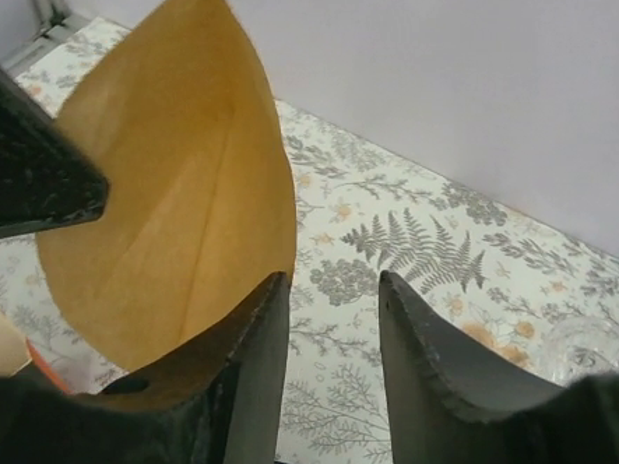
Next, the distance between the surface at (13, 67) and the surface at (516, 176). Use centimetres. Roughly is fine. 62
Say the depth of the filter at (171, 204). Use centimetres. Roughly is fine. 15
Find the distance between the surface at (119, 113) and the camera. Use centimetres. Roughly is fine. 14
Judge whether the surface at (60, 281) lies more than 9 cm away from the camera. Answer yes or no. Yes
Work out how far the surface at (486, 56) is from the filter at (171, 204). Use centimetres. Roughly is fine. 43
